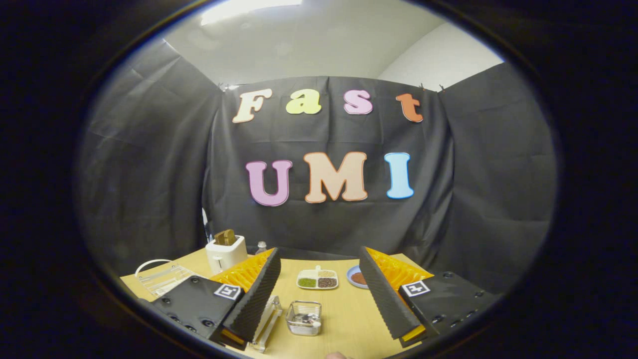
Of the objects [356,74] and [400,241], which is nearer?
[400,241]

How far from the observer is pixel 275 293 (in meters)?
0.439

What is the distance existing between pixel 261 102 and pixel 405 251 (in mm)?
1467

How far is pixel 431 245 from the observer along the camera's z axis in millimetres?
804

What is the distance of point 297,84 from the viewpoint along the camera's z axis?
955mm

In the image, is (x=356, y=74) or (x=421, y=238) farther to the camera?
(x=356, y=74)

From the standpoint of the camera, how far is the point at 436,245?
821 mm

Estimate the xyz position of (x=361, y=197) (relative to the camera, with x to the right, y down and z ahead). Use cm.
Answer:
(22.0, 7.1, 87.2)

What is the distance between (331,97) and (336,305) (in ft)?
4.088

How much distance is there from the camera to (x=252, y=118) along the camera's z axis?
0.941 meters

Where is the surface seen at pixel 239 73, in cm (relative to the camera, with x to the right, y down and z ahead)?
(-101.4, -160.4, 134.8)

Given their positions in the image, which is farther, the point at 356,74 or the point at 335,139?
the point at 356,74

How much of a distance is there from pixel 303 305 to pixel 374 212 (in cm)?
65.1

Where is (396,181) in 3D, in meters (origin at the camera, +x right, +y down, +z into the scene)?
(0.431, -0.030, 0.869)

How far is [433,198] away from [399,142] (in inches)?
18.16

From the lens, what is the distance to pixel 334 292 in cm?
45.9

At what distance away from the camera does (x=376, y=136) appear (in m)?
0.911

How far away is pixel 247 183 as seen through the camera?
90.8 cm

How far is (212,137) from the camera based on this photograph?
3.035 feet

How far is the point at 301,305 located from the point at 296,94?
129.5cm

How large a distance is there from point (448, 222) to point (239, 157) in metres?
1.459
